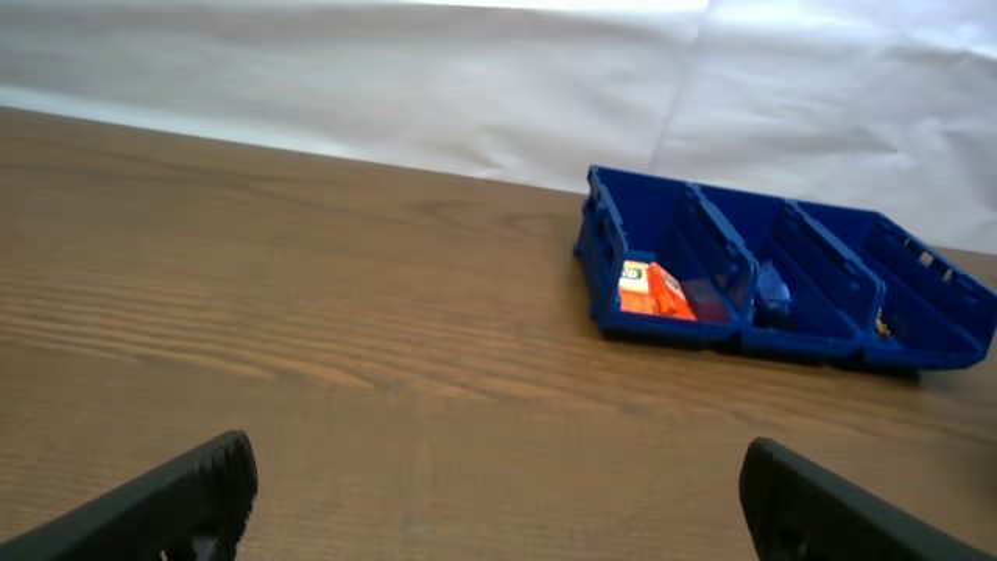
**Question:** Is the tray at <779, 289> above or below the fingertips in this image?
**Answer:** above

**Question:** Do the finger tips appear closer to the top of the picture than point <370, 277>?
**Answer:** no

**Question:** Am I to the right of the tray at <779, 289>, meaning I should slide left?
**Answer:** no

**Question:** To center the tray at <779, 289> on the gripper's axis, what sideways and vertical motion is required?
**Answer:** 22.6 cm to the right / 12.1 cm down

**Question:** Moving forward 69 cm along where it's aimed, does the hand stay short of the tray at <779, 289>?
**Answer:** no

